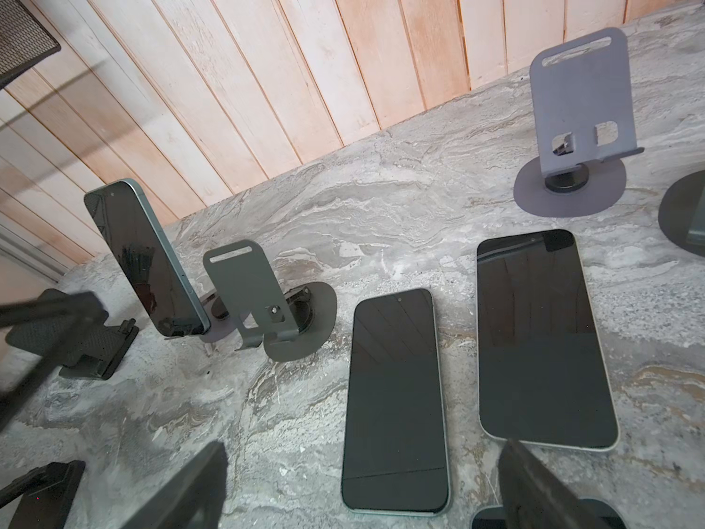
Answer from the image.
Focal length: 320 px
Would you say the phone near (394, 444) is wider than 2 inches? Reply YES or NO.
YES

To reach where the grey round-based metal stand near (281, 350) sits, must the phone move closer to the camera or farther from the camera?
Farther

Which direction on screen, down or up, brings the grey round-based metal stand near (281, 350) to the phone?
Down

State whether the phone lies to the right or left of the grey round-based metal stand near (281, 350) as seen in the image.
Right

